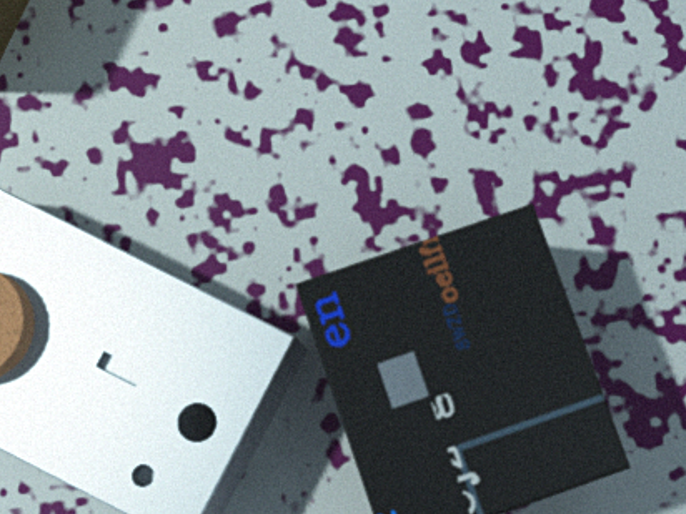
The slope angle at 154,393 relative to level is 0 degrees.
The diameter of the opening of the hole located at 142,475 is 5 mm.
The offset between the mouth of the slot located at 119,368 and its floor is 3 mm.
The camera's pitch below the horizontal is 79 degrees.
